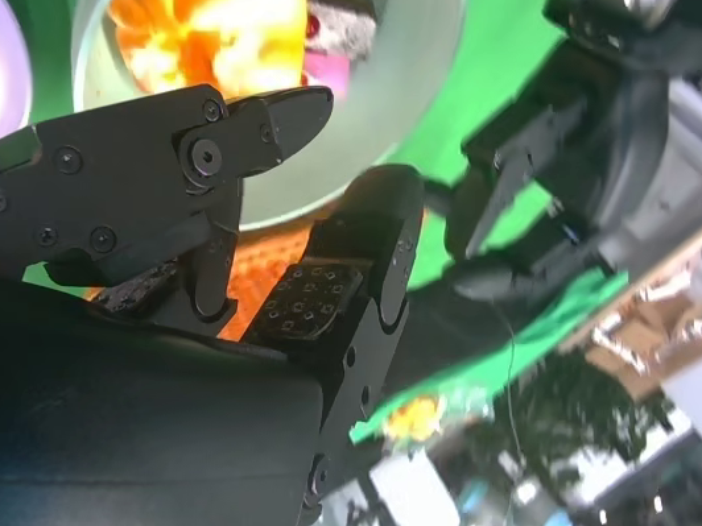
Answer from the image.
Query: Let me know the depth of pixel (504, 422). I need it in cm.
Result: 128.6
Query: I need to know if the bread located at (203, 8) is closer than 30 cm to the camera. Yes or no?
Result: Yes
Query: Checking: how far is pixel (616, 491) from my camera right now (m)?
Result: 4.562
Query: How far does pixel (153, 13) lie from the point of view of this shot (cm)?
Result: 20.5
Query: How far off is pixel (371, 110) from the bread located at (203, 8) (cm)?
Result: 14.6
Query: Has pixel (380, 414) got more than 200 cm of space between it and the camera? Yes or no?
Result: No
